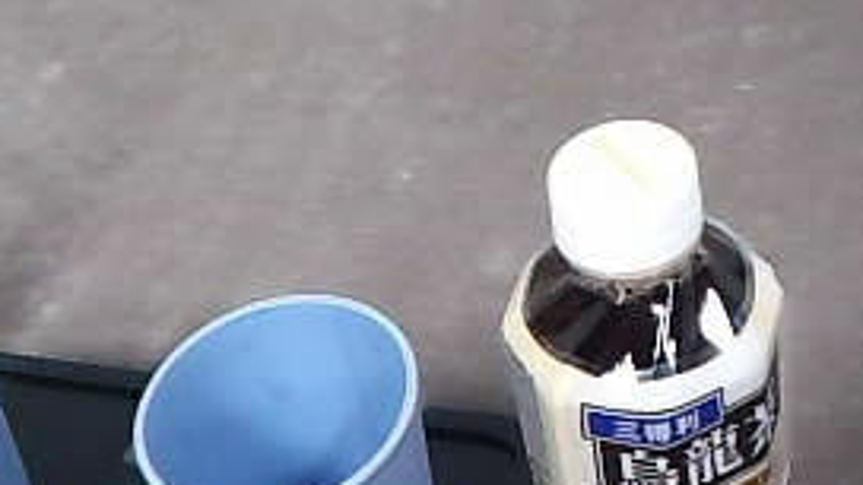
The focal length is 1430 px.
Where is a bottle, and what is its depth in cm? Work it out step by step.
Pixel: (639, 328)
Edge pixels: (529, 448), (783, 438)
Size in the image = sqrt((783 - 529)^2 + (448 - 438)^2) = 254 px
Actual size: about 5.7 cm
Depth = focal length * actual size / size in the image = 1430 * 5.7 / 254 = 32.1 cm
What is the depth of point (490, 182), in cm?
59.9
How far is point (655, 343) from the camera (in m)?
0.300
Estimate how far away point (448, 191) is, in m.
0.601
